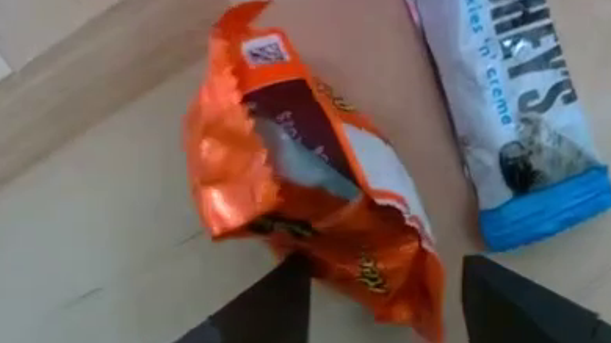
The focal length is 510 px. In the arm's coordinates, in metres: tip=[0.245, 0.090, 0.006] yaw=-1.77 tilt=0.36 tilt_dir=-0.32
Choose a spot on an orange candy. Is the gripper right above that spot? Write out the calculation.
Orange candy: at (306, 184)
Going straight down, the gripper lands at: (387, 276)
Error right in the picture ~ -0.017 m
Error up in the picture ~ 0.020 m
Picture right, in the arm's axes = (cos(yaw), sin(yaw)) = (cos(-1.77), sin(-1.77)) = (-0.198, -0.980)
Picture up, in the arm's axes = (-sin(yaw), cos(yaw)) = (0.980, -0.198)
Move = error right * picture right + error up * picture up = -0.017 * (-0.198, -0.980) + 0.020 * (0.980, -0.198) = (0.023, 0.013) m
New position = tip + move = (0.245, 0.090) + (0.023, 0.013) = (0.268, 0.103) m
Length of the move = sqrt(0.023**2 + 0.013**2) = 0.026 m
Lined up (within 0.02 m)? 0.026 >= 0.02, so no
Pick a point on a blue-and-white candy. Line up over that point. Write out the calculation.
Blue-and-white candy: at (502, 74)
Going straight down, the gripper lands at: (387, 276)
Error right in the picture ~ 0.026 m
Error up in the picture ~ 0.045 m
Picture right, in the arm's axes = (cos(yaw), sin(yaw)) = (cos(-1.77), sin(-1.77)) = (-0.198, -0.980)
Picture up, in the arm's axes = (-sin(yaw), cos(yaw)) = (0.980, -0.198)
Move = error right * picture right + error up * picture up = 0.026 * (-0.198, -0.980) + 0.045 * (0.980, -0.198) = (0.039, -0.034) m
New position = tip + move = (0.245, 0.090) + (0.039, -0.034) = (0.284, 0.056) m
Length of the move = sqrt(0.039**2 + (-0.034)**2) = 0.052 m
Already lined up (within 0.02 m)? 0.052 >= 0.02, so no
